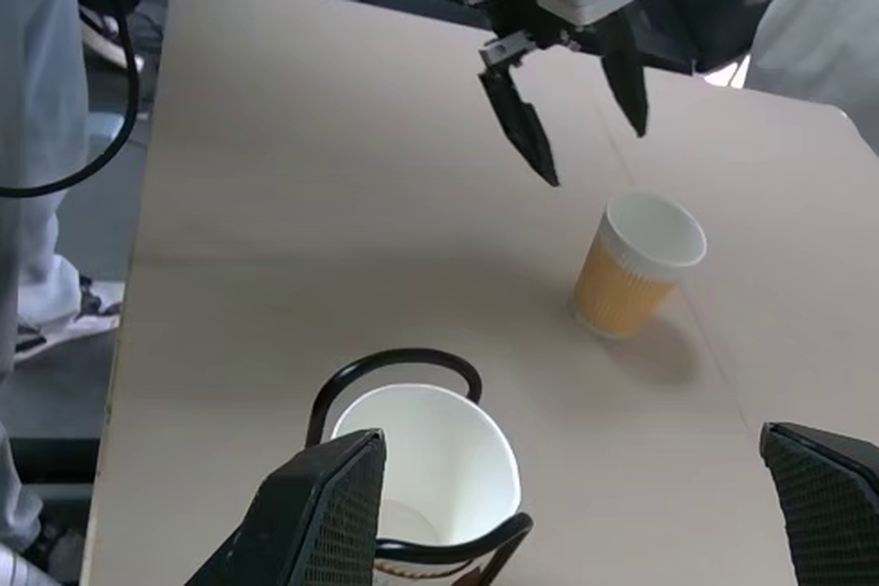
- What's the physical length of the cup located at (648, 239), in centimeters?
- 9.9 cm
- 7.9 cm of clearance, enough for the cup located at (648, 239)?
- yep
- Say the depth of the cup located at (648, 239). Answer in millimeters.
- 469 mm
